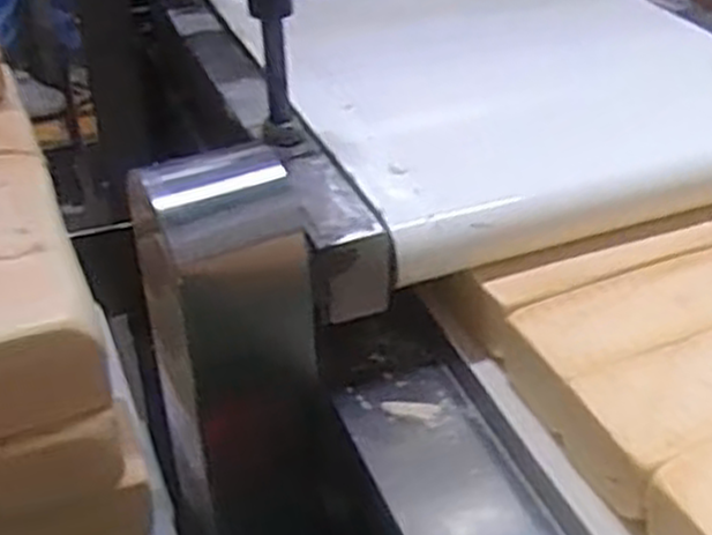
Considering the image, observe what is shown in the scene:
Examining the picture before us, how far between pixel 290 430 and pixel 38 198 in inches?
12.74

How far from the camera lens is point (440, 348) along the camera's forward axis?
0.64 meters

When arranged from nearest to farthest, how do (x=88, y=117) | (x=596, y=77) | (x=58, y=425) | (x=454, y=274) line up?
(x=58, y=425) < (x=454, y=274) < (x=596, y=77) < (x=88, y=117)

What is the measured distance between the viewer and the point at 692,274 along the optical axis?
62.1 centimetres

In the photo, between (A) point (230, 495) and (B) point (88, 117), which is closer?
(A) point (230, 495)

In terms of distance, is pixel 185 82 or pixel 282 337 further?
pixel 185 82

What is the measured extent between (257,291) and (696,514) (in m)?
0.34

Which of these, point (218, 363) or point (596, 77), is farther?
point (596, 77)

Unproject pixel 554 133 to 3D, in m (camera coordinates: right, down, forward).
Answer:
(0.268, -0.181, 1.223)

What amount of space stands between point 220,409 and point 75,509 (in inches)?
9.68

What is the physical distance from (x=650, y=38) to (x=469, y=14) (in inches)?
9.47

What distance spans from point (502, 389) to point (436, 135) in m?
0.62

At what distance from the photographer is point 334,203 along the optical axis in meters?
0.62

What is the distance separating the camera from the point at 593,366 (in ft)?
1.77

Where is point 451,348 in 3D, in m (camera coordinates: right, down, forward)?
(0.067, 0.056, 0.640)

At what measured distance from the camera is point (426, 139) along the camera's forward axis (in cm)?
119.8

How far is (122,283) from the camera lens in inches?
43.82

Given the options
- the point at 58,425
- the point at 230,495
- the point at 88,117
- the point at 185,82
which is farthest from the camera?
the point at 88,117

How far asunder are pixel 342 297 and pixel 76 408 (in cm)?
17.0

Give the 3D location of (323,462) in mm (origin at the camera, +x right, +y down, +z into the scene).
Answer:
(-26, 168, 826)

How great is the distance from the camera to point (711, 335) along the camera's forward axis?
0.56 m

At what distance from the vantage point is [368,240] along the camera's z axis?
0.58 m

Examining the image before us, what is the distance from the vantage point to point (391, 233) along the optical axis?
1.941ft
